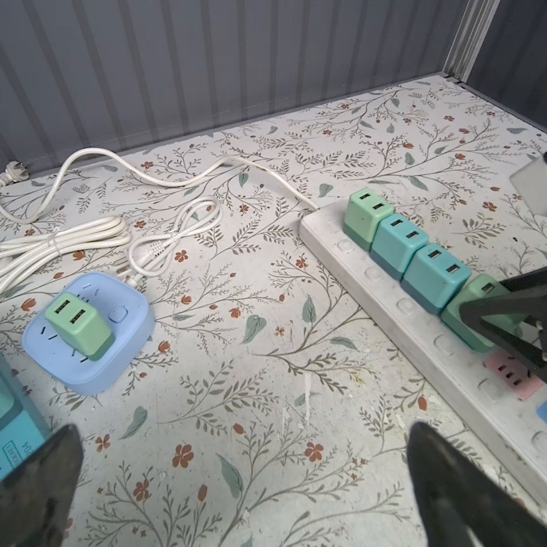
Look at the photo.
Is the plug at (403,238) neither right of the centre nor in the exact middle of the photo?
no

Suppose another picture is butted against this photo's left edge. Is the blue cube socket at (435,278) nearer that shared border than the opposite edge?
no

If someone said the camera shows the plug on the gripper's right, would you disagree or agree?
agree

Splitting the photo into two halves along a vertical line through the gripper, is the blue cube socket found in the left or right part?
right

